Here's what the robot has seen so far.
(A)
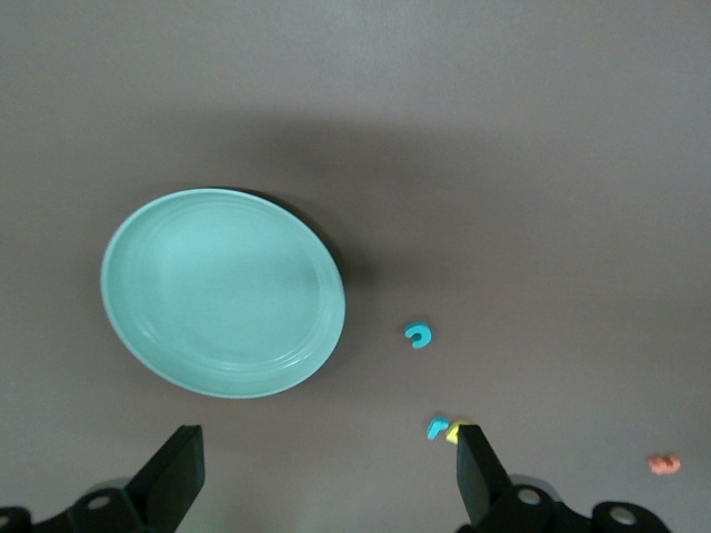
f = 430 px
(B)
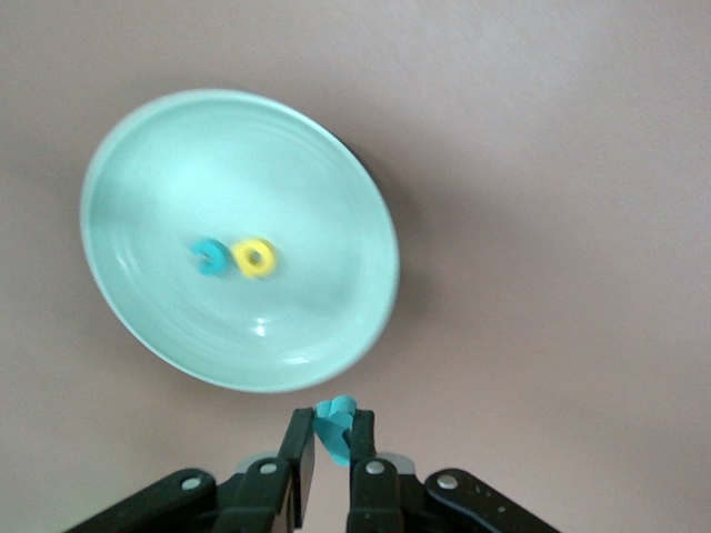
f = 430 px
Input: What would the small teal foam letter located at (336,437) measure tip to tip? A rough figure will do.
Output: Approx. 20 millimeters.
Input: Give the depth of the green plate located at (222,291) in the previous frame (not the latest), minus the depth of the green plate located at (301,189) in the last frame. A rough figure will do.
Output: 110 millimeters.
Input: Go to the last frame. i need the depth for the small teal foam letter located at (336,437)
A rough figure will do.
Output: Approx. 148 millimeters.
